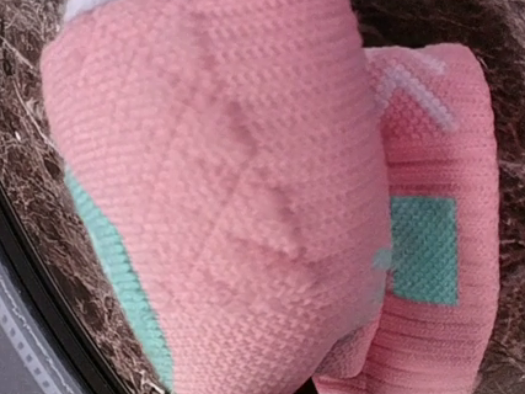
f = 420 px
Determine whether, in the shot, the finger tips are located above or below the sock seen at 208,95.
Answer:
In the shot, the finger tips are below the sock seen at 208,95.
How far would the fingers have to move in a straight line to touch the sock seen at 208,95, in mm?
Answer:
The sock seen at 208,95 is 77 mm away.
